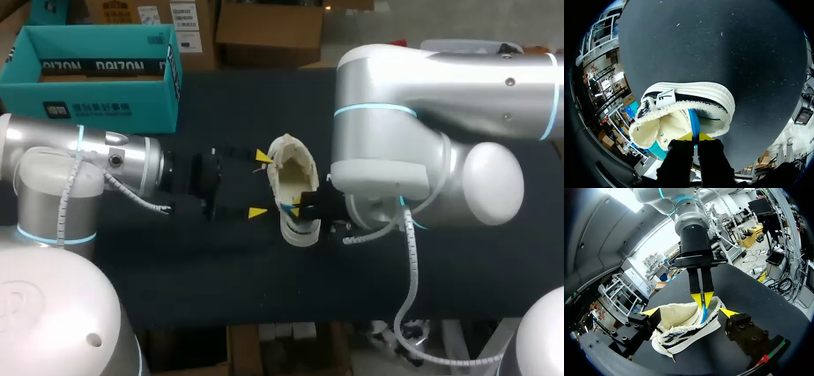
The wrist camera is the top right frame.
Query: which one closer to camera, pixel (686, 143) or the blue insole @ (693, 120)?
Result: That's pixel (686, 143).
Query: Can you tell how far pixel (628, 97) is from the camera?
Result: Looks like 128 centimetres.
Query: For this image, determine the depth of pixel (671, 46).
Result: Approximately 12 centimetres.
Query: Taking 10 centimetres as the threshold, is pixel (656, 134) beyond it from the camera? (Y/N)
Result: Y.
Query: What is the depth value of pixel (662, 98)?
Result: Roughly 12 centimetres from the viewpoint.
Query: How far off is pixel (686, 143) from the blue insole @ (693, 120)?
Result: Roughly 3 centimetres in a straight line.
